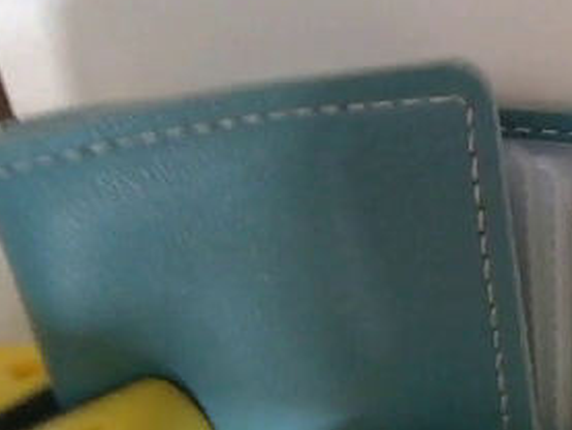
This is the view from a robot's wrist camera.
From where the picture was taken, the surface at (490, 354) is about 0.09 m away.
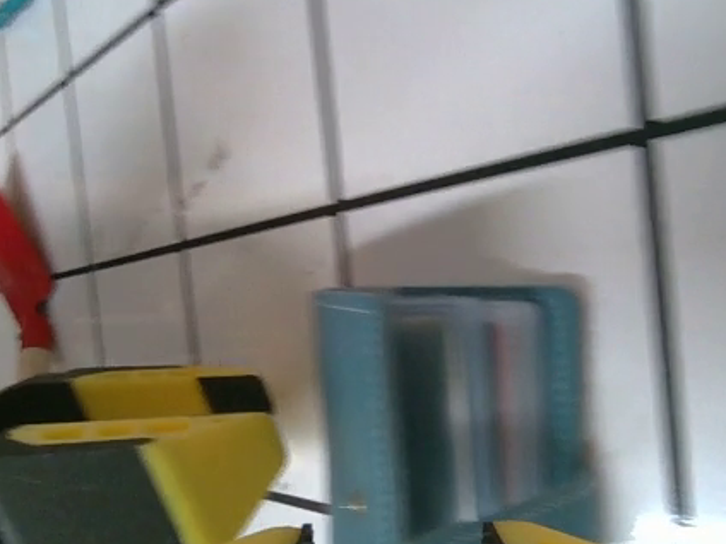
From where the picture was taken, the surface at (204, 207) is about 0.27 m away.
